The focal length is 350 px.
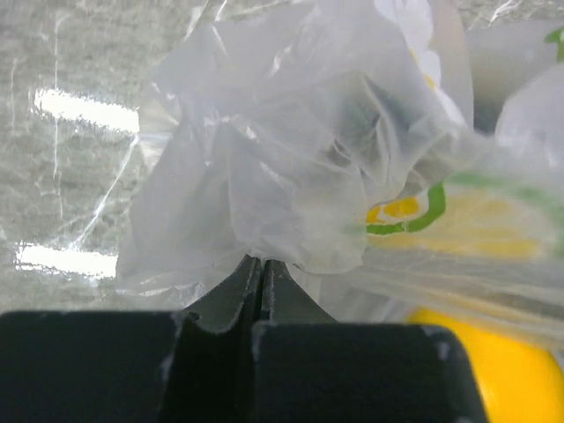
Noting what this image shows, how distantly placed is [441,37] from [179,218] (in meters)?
0.251

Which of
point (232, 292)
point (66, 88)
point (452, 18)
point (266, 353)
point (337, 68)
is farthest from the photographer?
point (452, 18)

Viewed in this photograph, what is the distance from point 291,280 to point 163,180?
15.0 cm

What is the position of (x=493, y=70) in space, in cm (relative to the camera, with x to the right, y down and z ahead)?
(18.1, -12.2, 29.0)

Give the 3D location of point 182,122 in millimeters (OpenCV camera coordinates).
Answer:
(-64, -60, 227)

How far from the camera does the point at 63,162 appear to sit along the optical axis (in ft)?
0.695

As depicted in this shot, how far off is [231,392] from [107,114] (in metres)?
0.206

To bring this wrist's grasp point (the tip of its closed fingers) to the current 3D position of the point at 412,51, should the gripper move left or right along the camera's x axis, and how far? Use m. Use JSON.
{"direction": "right", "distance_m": 0.110}

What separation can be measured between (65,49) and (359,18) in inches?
7.95

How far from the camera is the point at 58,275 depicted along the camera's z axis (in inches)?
8.50

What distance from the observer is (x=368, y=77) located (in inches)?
10.10

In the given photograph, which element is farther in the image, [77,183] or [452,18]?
[452,18]

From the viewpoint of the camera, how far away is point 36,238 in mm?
211

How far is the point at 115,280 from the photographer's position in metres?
0.225

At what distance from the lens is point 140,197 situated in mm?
225

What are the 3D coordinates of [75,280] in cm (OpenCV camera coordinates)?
(-13.1, 4.3, 21.9)

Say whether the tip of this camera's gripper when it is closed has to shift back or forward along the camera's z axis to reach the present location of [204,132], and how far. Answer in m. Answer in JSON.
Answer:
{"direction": "forward", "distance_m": 0.079}

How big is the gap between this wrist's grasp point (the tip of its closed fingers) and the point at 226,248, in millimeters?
97

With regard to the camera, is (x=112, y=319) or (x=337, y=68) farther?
(x=337, y=68)

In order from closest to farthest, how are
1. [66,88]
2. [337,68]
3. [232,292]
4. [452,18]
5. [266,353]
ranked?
[266,353]
[232,292]
[66,88]
[337,68]
[452,18]

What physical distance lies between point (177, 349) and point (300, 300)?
0.191 ft

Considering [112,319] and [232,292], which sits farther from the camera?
[232,292]

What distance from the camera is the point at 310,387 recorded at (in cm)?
3.1

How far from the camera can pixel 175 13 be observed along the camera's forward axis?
222 millimetres

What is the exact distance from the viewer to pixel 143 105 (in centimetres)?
22.1

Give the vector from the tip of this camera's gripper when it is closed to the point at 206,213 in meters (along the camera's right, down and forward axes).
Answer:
(-0.044, -0.018, 0.085)

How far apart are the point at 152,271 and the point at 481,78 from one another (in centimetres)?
30.5
